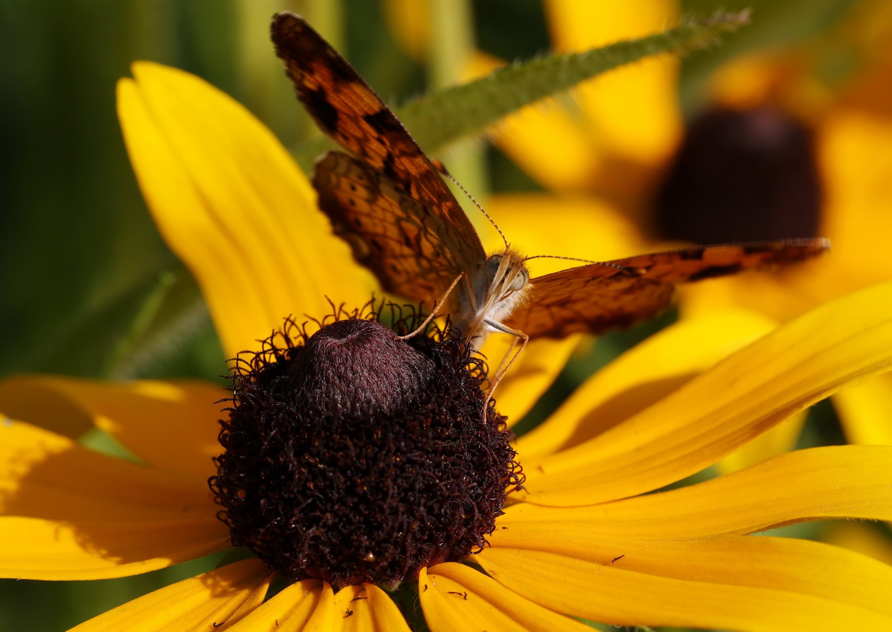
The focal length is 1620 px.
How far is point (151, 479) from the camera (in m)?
0.102
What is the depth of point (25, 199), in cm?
14.0
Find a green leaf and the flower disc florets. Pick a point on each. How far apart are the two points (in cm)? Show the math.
Green leaf: at (532, 82), depth: about 10.1 cm
Flower disc florets: at (360, 452), depth: about 9.2 cm
Gap across the image: about 2.5 cm
Depth gap = 10.1 - 9.2 = 0.9 cm
Total distance = sqrt(gap across the image^2 + depth gap^2) = sqrt(2.5^2 + 0.9^2) = 2.7 cm
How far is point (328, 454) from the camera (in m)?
0.092
